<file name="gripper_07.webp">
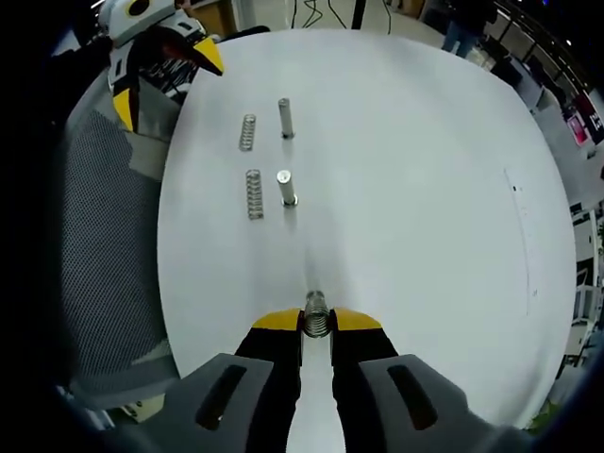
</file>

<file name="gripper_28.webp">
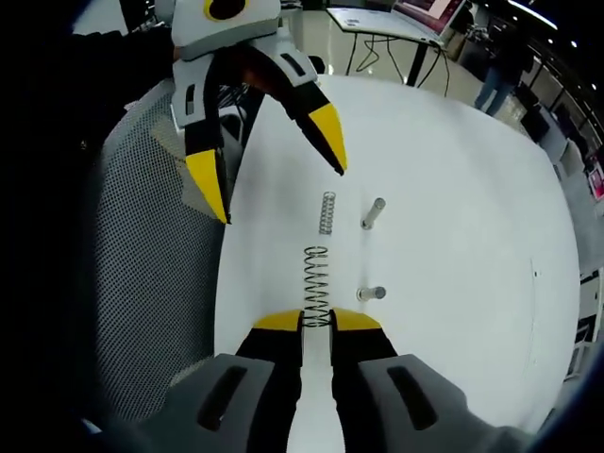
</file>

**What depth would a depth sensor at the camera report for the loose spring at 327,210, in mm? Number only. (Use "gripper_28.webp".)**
253

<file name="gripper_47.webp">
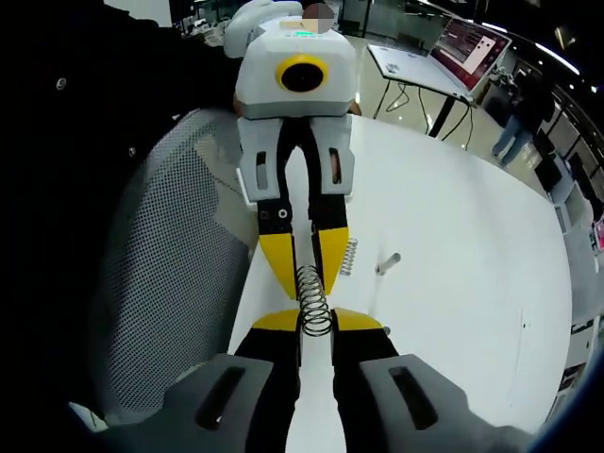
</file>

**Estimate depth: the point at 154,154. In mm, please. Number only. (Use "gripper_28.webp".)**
173

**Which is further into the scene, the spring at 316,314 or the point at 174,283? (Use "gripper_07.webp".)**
point at 174,283

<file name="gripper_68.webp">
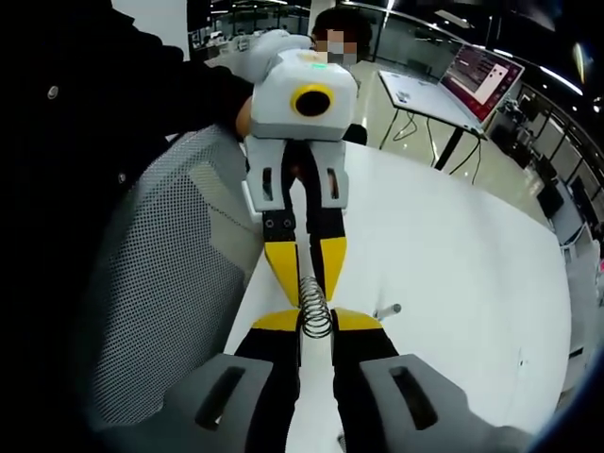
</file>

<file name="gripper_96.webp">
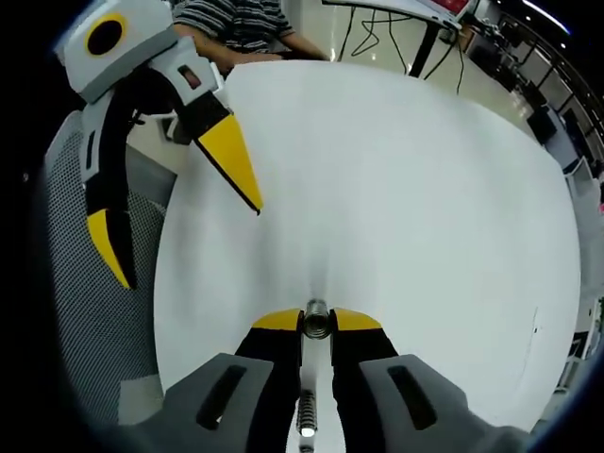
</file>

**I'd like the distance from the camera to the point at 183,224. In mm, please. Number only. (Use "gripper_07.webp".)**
202

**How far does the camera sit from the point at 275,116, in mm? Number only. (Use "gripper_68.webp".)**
121

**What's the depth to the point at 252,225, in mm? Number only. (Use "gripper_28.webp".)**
250

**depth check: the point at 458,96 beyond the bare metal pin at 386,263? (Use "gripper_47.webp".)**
Yes.

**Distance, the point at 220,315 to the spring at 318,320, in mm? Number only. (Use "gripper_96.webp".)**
106

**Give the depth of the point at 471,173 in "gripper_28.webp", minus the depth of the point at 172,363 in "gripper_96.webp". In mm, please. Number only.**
143

